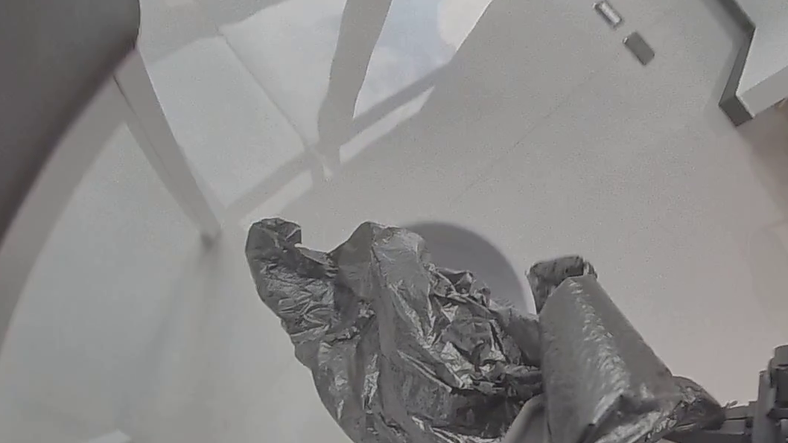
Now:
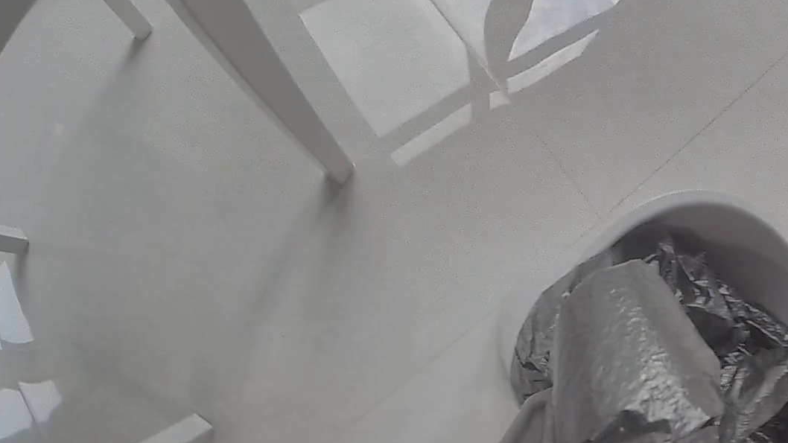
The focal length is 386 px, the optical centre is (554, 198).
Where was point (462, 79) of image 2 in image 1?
[298, 149]
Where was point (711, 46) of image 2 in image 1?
[494, 107]
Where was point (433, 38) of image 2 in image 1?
[275, 122]
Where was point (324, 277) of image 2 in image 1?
[207, 308]
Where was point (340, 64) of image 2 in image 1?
[206, 146]
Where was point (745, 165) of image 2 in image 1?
[523, 195]
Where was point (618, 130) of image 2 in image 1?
[417, 181]
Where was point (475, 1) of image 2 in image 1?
[305, 90]
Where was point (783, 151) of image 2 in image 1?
[557, 181]
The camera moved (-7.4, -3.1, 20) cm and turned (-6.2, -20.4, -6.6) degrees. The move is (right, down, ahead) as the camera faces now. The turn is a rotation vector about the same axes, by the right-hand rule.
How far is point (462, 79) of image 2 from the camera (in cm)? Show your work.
Match in image 1: (298, 149)
Lens distortion: too large to triangulate
Estimated depth ≈ 45.3 cm
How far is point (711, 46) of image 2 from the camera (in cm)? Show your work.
Match in image 1: (494, 107)
Lens distortion: too large to triangulate
Estimated depth ≈ 59.2 cm
